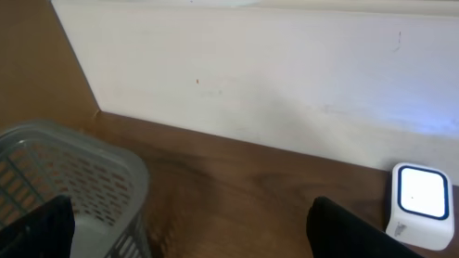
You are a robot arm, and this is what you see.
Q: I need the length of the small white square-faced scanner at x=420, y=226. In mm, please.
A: Physically, the small white square-faced scanner at x=420, y=226 is about 138 mm in length.
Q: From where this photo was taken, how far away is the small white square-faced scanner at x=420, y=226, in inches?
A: The depth of the small white square-faced scanner at x=420, y=226 is 19.5 in.
